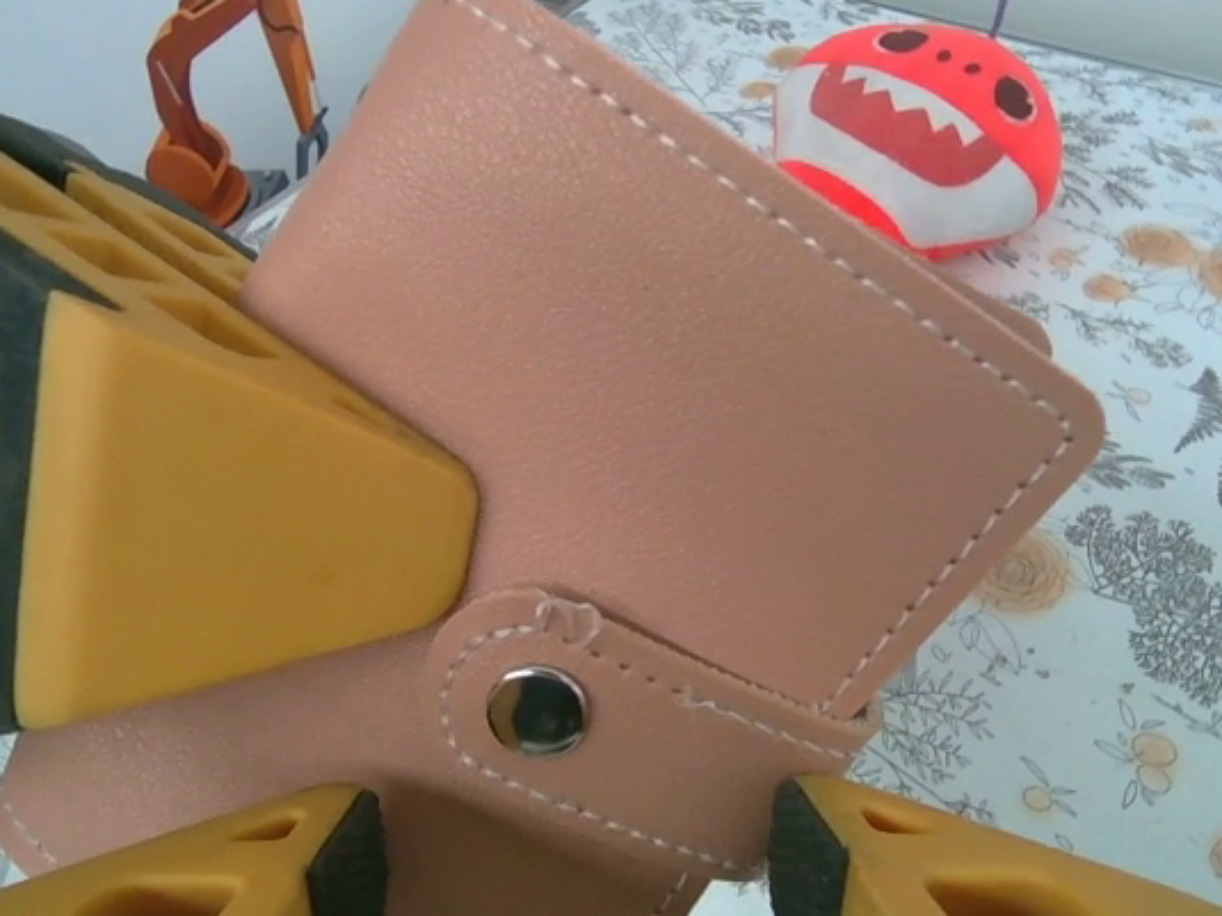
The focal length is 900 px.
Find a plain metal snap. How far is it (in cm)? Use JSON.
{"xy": [537, 704], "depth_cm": 8.5}
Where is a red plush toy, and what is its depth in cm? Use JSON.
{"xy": [919, 124], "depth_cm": 37.6}
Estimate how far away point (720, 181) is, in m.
0.08
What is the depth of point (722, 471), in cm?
8.2
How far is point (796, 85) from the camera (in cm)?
41.9
